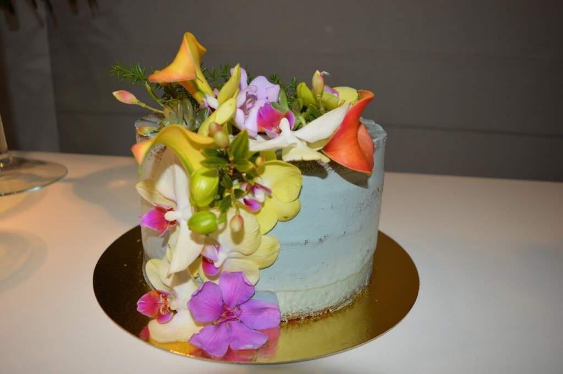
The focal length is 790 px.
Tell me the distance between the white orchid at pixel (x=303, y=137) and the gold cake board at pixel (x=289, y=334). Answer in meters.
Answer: Around 0.154 m
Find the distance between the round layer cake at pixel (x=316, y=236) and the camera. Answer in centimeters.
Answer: Around 59.9 cm
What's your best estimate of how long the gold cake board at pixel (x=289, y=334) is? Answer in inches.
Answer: Around 9.9 in
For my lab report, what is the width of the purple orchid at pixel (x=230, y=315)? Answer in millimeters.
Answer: Around 67 mm
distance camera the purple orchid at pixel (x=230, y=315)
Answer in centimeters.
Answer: Around 59.0 cm
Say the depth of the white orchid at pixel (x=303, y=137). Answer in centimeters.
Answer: Around 55.6 cm
